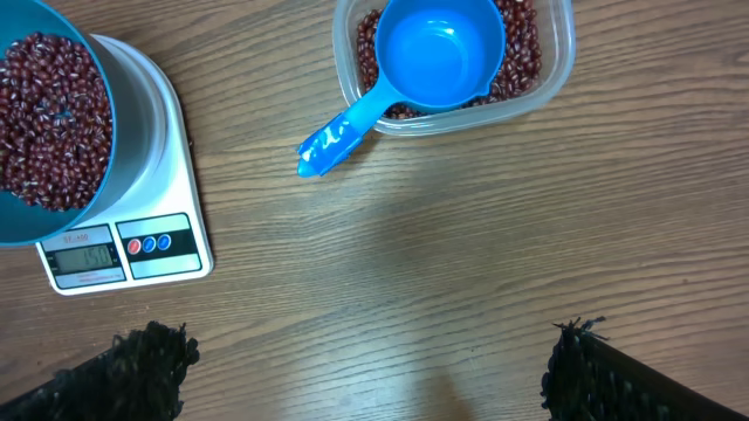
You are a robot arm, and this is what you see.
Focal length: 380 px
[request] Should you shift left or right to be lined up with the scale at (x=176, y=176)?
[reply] left
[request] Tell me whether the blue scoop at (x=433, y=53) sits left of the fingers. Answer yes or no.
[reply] no
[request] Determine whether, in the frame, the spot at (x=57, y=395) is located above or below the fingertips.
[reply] below
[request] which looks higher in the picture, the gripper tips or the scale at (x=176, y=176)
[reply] the scale at (x=176, y=176)
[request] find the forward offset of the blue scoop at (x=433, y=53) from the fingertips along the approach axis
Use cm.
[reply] approximately 23.6 centimeters
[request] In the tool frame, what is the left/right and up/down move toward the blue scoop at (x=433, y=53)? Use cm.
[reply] right by 4.5 centimeters, then up by 5.9 centimeters
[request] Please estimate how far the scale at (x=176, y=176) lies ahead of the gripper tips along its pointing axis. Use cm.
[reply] approximately 23.4 centimeters
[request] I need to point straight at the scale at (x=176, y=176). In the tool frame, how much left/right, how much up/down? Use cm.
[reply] left by 17.0 centimeters, then down by 3.8 centimeters
